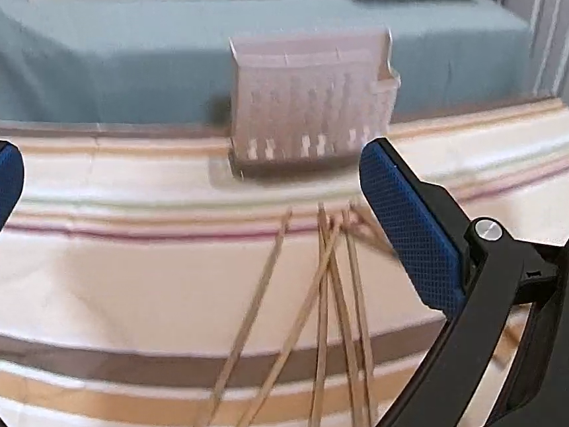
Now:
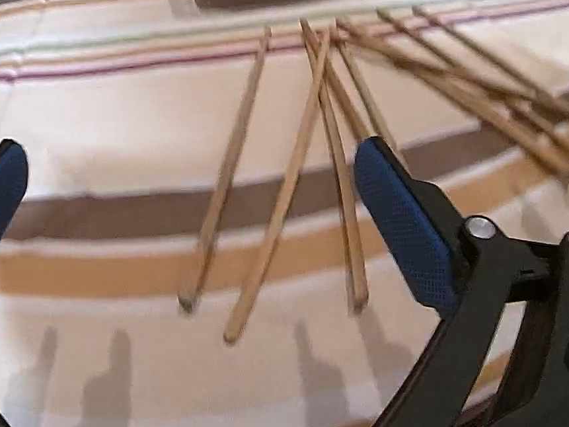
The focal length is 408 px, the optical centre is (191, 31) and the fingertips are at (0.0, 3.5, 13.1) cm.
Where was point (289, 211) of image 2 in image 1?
[278, 378]
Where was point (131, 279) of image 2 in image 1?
[161, 414]
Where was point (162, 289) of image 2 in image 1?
[183, 423]
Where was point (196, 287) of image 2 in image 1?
[206, 424]
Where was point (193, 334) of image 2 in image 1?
out of view
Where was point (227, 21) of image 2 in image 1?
[256, 195]
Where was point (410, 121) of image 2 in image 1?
[388, 310]
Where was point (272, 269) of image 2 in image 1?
[259, 415]
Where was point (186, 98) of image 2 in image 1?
[213, 275]
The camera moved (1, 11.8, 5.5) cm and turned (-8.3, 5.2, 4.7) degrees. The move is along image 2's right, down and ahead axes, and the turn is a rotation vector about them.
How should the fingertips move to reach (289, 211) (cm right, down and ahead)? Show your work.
Match in image 1: (278, 378)
Lens distortion: too large to triangulate
Estimated depth ≈ 19.4 cm
Right of the camera ≈ 5.1 cm
Down from the camera ≈ 9.4 cm
From the fingertips = (right, down, depth) - fingertips = (5.1, 9.4, 19.4) - (0.0, 3.5, 13.1) = (5.1, 5.9, 6.3) cm
Is that point where the fingertips would close? no
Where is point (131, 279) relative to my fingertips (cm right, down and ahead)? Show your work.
Match in image 1: (161, 414)
Lens distortion: too large to triangulate
Estimated depth ≈ 16.5 cm
Right of the camera ≈ -2.8 cm
Down from the camera ≈ 11.7 cm
From the fingertips = (right, down, depth) - fingertips = (-2.8, 11.7, 16.5) - (0.0, 3.5, 13.1) = (-2.8, 8.2, 3.4) cm
Is that point where the fingertips would close? no
